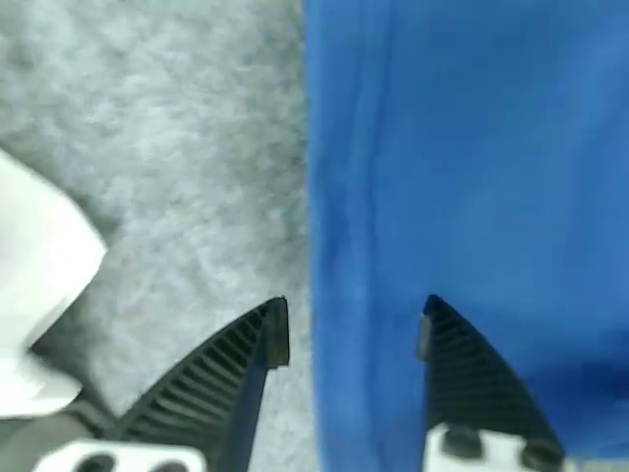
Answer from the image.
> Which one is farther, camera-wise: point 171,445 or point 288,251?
Point 288,251 is the more distant one.
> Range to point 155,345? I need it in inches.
It's roughly 5.5 inches from the lens.
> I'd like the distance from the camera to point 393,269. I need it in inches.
I'd estimate 5.0 inches.
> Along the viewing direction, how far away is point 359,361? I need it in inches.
Its depth is about 5.3 inches.
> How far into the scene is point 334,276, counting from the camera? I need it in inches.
Point 334,276 sits about 5.0 inches away.
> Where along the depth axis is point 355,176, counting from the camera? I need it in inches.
Somewhere near 4.7 inches.
